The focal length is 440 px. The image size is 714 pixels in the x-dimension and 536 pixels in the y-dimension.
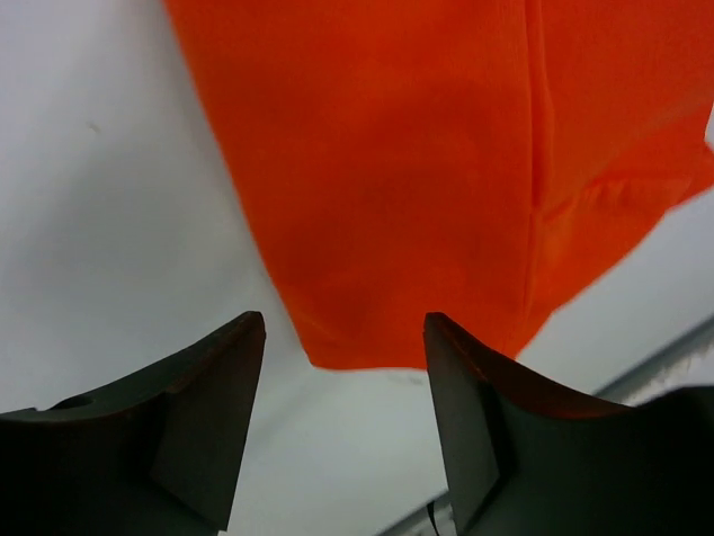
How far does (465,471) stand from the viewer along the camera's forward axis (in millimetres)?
98

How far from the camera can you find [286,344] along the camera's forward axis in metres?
0.235

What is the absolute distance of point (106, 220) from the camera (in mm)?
184

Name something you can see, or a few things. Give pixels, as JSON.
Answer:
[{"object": "orange t-shirt", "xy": [449, 167]}]

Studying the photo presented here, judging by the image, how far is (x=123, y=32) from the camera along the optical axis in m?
0.149

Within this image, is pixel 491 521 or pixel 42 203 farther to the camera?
pixel 42 203

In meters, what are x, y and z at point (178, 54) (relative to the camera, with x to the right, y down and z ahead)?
(-0.064, -0.077, 0.155)

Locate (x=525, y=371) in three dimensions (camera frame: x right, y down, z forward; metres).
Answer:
(0.036, 0.022, 0.092)

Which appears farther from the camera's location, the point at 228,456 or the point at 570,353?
the point at 570,353

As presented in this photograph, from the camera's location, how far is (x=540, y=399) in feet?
0.240

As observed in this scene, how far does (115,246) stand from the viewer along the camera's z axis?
19.0 centimetres

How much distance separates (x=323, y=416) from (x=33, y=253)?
0.176 metres

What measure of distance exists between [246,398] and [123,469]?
0.068 metres

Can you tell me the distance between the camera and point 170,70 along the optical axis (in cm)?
15.8

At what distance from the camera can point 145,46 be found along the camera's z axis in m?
0.152

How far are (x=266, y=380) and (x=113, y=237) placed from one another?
0.111 m

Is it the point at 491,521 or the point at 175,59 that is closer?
the point at 491,521
